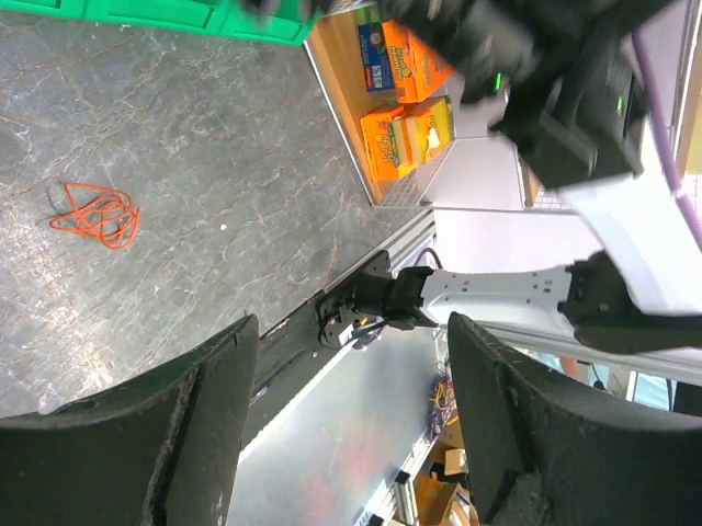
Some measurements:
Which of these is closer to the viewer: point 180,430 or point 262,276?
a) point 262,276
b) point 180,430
b) point 180,430
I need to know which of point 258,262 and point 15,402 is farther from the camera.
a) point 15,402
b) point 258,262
b) point 258,262
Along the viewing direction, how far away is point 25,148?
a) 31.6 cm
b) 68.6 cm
a) 31.6 cm
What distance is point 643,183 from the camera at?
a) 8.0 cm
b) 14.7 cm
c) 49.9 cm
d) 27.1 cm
d) 27.1 cm
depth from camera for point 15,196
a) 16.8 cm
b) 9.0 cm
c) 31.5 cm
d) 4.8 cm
c) 31.5 cm
